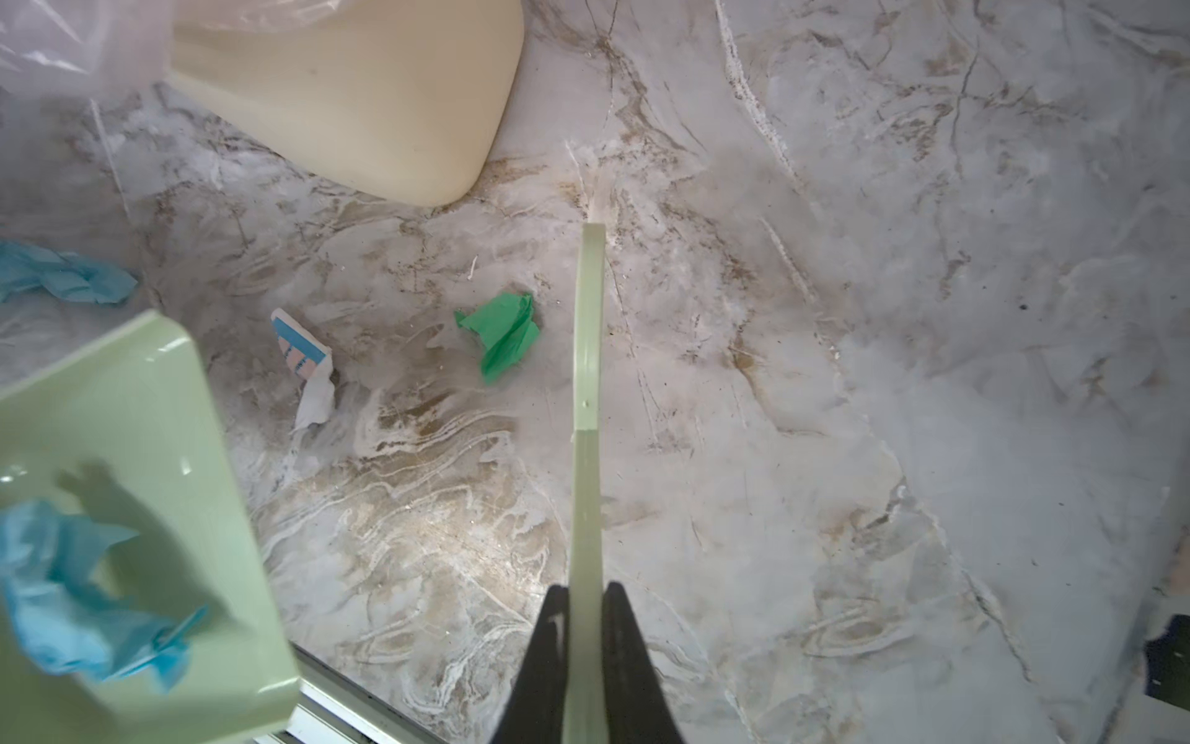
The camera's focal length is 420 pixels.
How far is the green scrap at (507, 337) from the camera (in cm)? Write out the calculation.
Physical size: about 4.6 cm
Edges: (490, 301), (518, 360)
Size in the image = sqrt((518 - 490)^2 + (360 - 301)^2) = 65 px
Depth = focal length * physical size / size in the image = 420 * 4.6 / 65 = 29.7 cm
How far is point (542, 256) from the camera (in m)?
0.324
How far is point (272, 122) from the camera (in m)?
0.221
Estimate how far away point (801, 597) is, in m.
0.284
